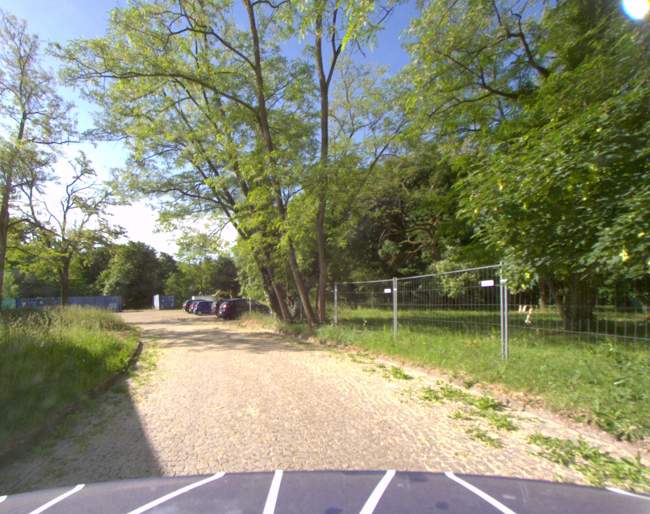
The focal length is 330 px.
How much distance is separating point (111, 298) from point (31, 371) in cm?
5113

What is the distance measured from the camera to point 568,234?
13.9ft

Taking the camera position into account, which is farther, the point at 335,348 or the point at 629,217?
the point at 335,348

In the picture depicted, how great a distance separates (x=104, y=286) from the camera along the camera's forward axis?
63.3 metres

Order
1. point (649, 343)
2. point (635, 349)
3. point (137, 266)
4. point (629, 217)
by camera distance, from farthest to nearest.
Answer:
point (137, 266) → point (649, 343) → point (635, 349) → point (629, 217)

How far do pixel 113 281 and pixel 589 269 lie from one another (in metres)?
69.4

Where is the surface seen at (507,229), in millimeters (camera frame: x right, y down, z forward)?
(2102, -281, 4372)

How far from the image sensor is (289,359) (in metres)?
8.77

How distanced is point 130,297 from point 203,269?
1593cm

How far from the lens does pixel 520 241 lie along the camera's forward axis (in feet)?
16.8

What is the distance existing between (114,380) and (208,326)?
1457cm

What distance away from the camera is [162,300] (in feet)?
164

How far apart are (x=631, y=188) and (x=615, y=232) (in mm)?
825

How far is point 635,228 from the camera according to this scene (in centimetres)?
364

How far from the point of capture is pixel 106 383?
19.1 ft

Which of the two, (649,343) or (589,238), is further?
(649,343)

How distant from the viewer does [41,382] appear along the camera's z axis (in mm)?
4525

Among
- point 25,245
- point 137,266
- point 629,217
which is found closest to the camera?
point 629,217

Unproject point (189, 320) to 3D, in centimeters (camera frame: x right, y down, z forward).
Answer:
(-1179, 538, 2663)

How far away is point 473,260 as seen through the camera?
35.9 feet

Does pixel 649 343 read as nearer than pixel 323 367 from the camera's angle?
No

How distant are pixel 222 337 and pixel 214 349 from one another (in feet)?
12.3

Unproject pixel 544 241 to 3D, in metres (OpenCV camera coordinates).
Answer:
(2.72, -0.15, 4.74)
